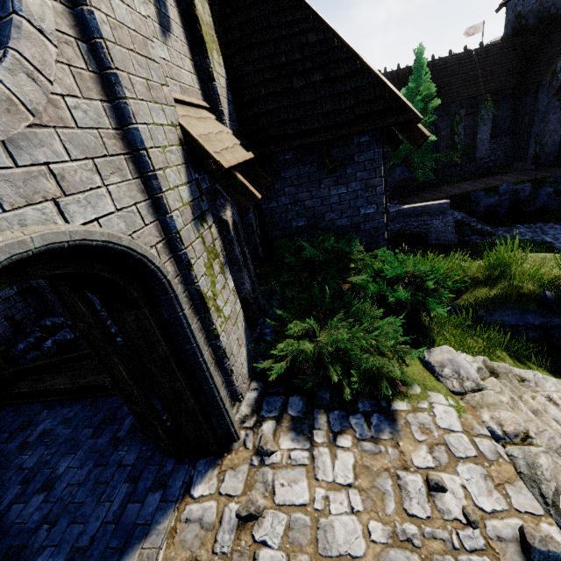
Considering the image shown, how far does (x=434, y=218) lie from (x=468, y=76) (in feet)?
44.7

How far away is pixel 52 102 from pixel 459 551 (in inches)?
174

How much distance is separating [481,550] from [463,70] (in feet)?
98.1

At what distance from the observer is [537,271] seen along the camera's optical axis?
642 cm

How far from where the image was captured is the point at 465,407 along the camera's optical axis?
3.50 meters

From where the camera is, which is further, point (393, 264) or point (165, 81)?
point (393, 264)

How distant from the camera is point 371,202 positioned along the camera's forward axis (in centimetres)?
629

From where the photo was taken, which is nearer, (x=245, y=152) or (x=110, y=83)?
(x=110, y=83)

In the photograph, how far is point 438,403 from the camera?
138 inches

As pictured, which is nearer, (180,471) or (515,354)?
(180,471)

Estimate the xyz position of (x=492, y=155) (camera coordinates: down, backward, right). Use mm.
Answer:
(-10521, -23625, 17829)

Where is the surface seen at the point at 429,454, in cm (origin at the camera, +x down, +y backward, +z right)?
(187, -301, 159)

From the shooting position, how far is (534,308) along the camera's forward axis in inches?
238

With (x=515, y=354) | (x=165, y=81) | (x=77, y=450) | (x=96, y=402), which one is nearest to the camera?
(x=165, y=81)

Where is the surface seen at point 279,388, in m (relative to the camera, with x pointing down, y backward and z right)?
(1.53, -3.96, -0.02)

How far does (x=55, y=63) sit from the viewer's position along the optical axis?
1.70 m

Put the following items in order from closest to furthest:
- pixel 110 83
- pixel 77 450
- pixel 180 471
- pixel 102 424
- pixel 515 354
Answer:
pixel 110 83 < pixel 180 471 < pixel 77 450 < pixel 102 424 < pixel 515 354

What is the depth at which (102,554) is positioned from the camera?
8.59 ft

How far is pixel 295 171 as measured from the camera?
6.12 meters

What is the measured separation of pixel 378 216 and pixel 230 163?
13.5 ft

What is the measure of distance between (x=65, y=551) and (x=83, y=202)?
3339mm

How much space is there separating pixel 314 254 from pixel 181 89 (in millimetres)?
3173

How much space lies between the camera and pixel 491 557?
2.27m
